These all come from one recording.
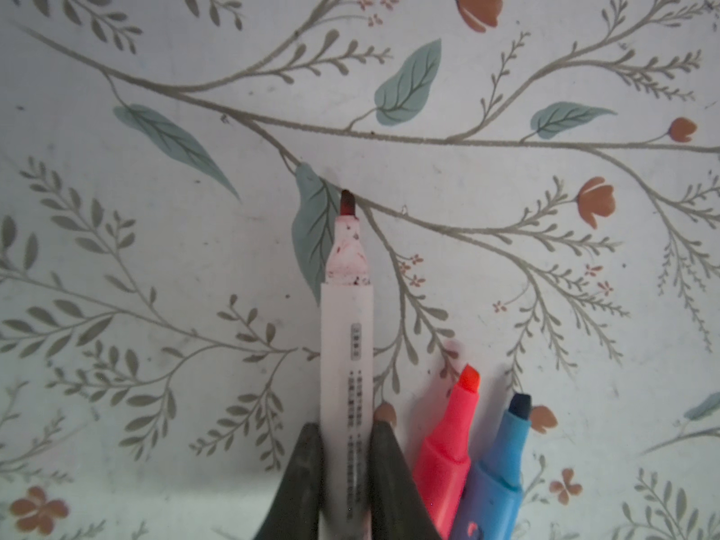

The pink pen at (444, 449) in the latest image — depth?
9.5 centimeters
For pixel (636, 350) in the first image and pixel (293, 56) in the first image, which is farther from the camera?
pixel (636, 350) in the first image
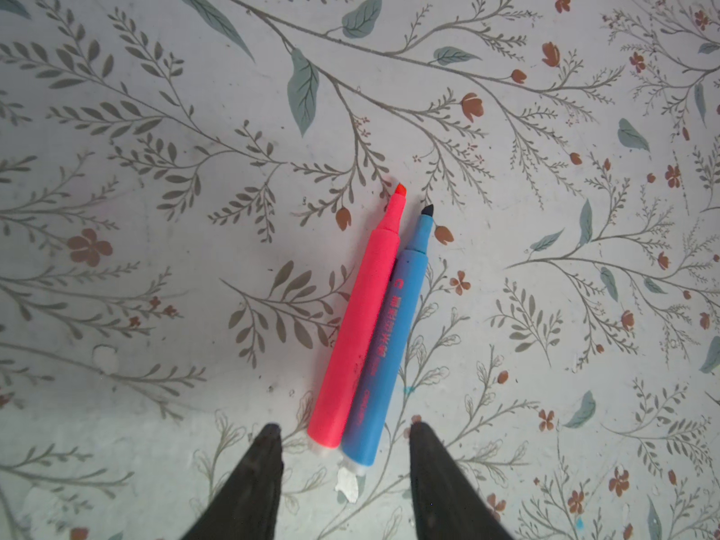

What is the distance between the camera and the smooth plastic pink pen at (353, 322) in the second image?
13.9 centimeters
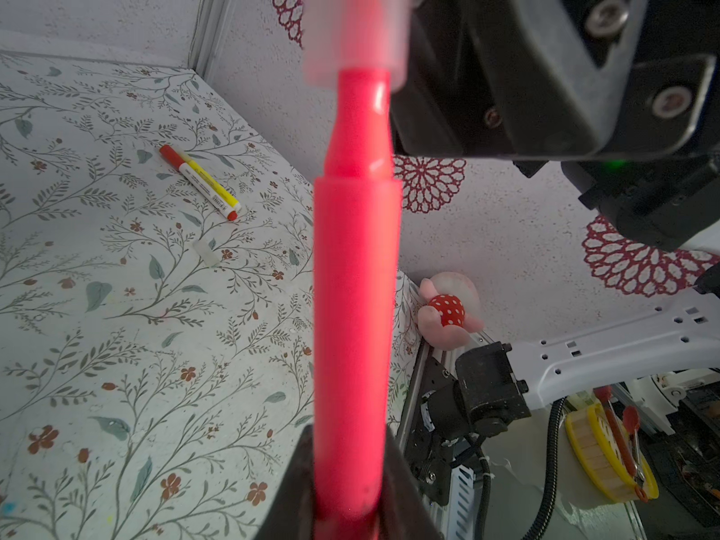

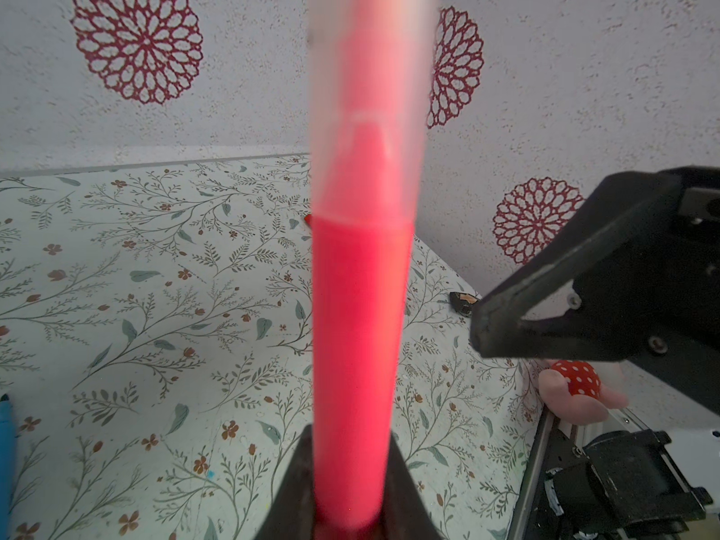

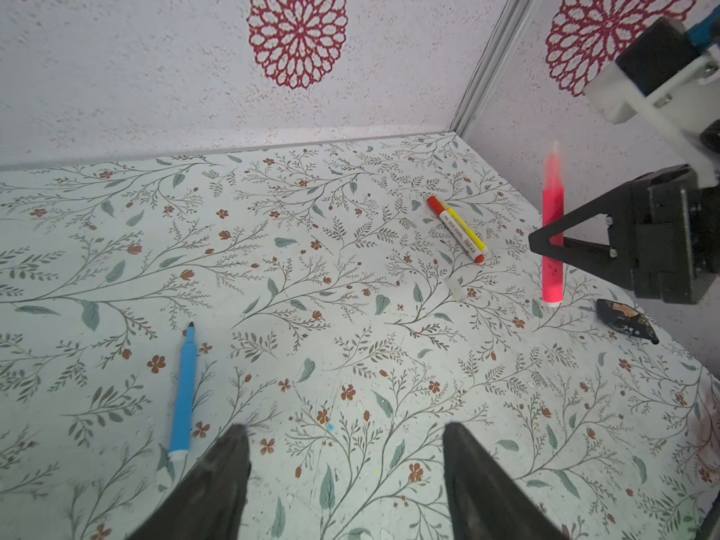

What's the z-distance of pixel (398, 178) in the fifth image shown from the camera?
59.5 centimeters
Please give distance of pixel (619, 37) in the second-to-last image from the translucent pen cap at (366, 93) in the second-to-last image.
66.4 centimeters
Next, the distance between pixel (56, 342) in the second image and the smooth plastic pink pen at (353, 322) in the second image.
11.7 centimeters
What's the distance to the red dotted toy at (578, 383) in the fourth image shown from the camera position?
49.6 centimeters
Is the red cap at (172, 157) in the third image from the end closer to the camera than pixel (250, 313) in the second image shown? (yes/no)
no
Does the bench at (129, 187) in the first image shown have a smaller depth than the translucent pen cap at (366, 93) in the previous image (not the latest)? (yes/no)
no
